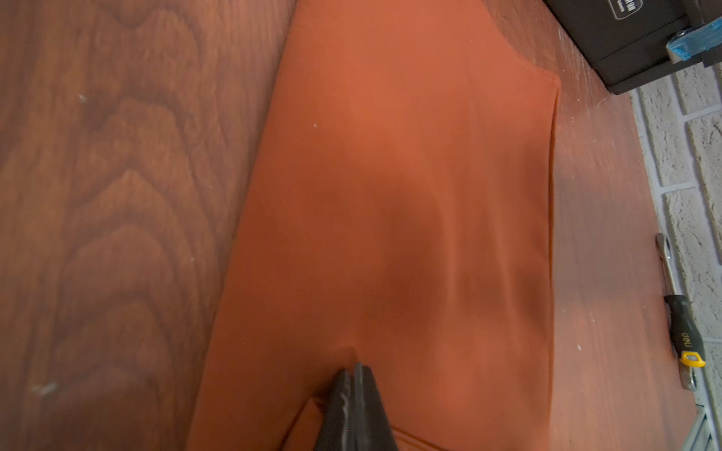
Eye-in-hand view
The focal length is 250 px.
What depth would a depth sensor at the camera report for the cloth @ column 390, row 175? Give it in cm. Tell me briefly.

Its depth is about 11.6 centimeters.

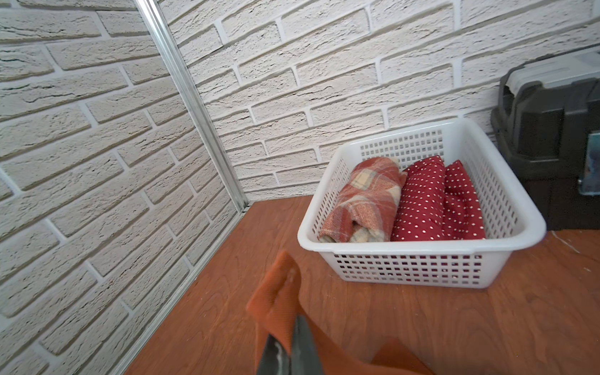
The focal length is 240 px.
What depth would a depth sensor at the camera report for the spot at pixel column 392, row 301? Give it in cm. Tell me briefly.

Its depth is about 34.3 centimeters.

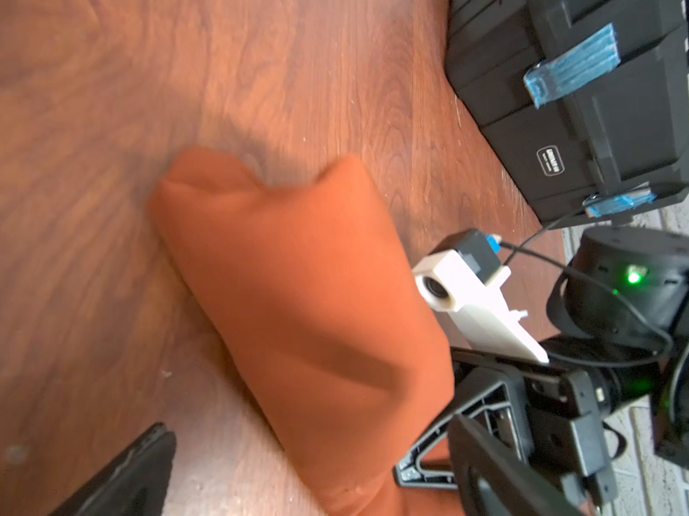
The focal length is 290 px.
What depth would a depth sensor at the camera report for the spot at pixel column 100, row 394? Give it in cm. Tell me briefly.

Its depth is about 9.3 centimeters.

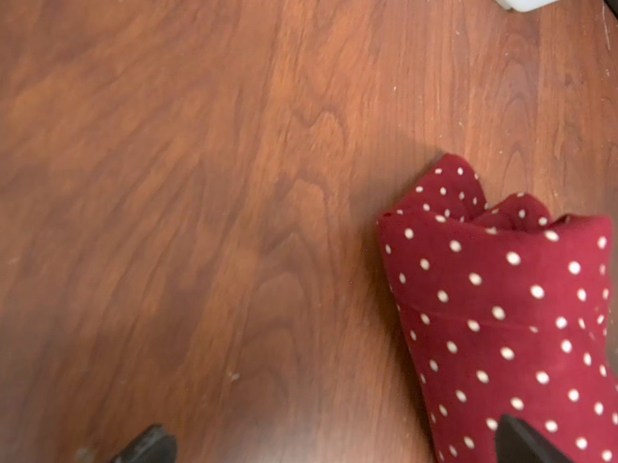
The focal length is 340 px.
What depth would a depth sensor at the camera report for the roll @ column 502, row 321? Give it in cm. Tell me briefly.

Its depth is about 11.2 centimeters.

